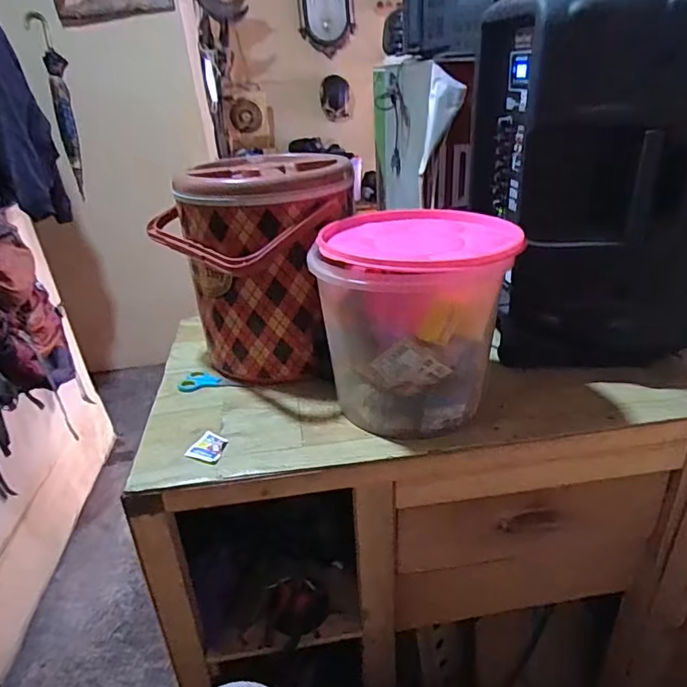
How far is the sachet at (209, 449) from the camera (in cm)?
69.3
